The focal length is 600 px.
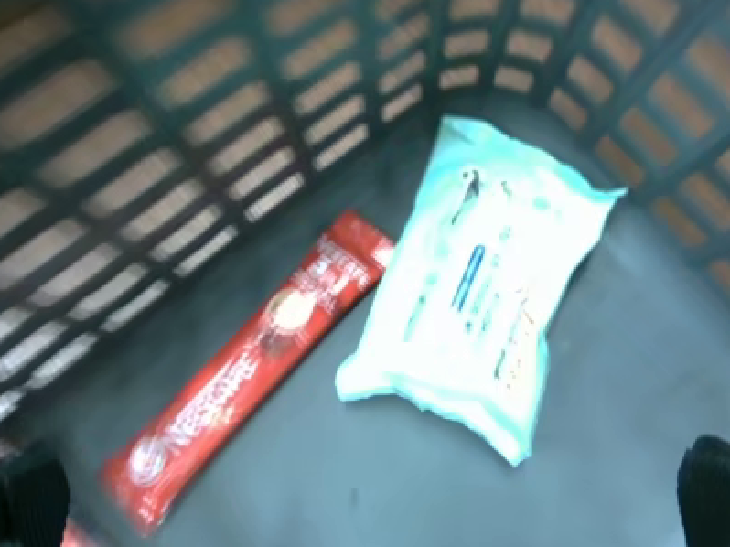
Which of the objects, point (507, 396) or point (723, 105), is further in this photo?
point (507, 396)

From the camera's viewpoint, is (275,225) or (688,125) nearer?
(688,125)

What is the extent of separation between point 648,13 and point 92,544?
298 millimetres

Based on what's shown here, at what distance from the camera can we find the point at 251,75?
0.615ft

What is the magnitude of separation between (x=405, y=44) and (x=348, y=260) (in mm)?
95

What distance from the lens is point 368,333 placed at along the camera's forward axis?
0.251m

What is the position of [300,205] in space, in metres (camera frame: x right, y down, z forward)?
(-0.029, -0.031, 0.276)

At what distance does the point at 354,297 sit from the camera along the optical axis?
263 millimetres

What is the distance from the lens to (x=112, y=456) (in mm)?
257

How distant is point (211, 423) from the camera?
25.7cm

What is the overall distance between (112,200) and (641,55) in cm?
19.4

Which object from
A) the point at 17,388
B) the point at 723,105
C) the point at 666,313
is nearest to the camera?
the point at 723,105

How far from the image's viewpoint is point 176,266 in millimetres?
249

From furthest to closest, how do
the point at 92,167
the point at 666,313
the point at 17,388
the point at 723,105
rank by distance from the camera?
1. the point at 666,313
2. the point at 17,388
3. the point at 723,105
4. the point at 92,167

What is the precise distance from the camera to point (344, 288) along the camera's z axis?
0.264m

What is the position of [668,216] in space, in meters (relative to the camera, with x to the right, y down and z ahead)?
(0.133, -0.025, 0.255)

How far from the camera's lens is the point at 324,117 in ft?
0.768

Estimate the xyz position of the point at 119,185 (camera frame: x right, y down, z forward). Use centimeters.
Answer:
(-7.8, -2.8, 19.0)

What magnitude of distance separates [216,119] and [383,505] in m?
0.171

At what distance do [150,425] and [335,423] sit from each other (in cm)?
7.9

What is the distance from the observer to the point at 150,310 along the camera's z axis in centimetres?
26.4

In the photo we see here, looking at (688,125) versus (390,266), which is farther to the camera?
(390,266)

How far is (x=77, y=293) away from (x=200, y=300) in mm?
60
